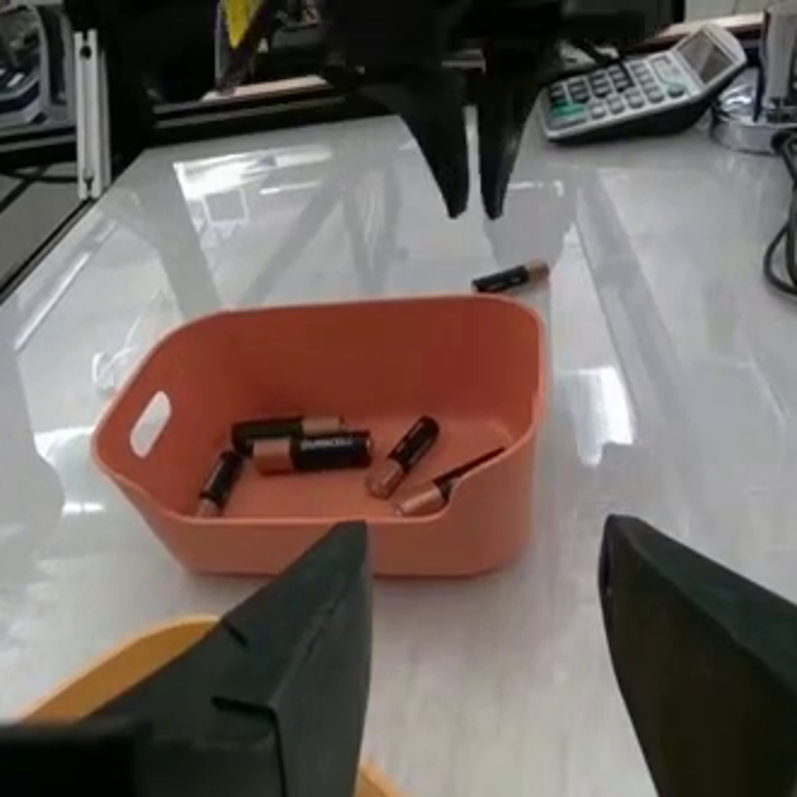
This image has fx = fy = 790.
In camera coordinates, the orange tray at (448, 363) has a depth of 31.8 centimetres.
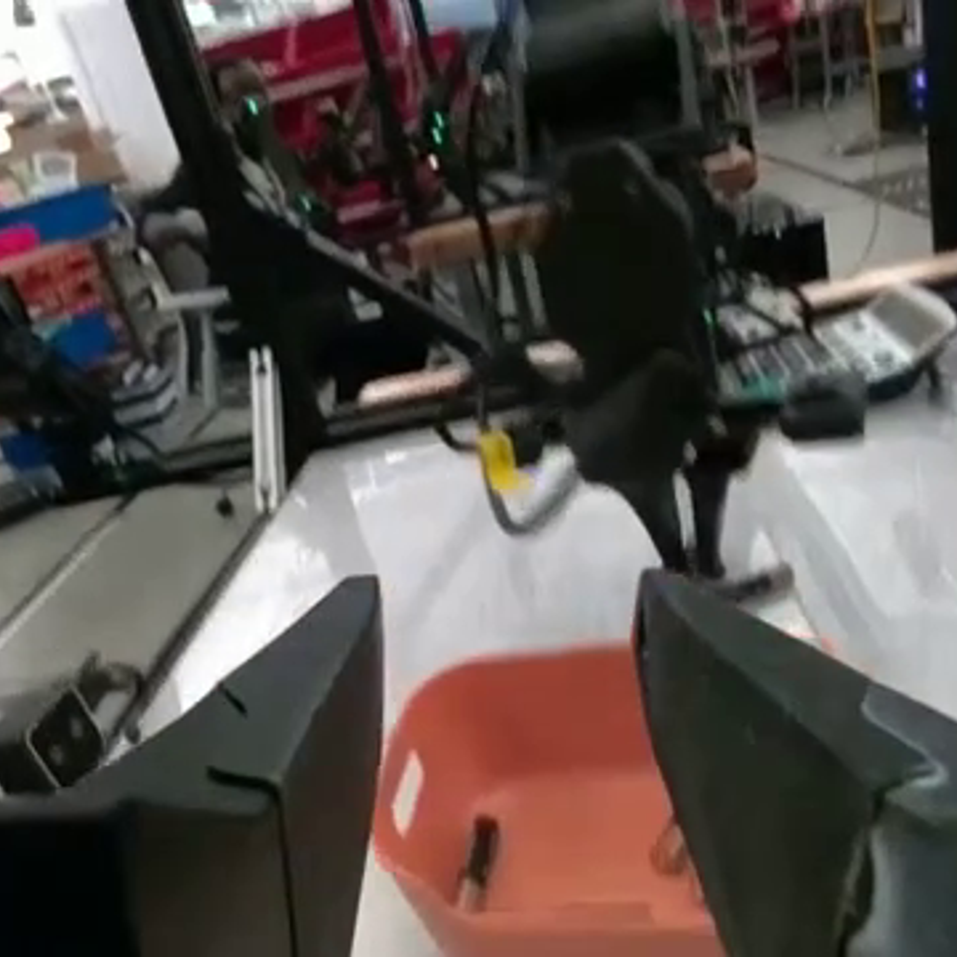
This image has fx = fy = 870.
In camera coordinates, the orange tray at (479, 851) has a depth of 30.8 centimetres.
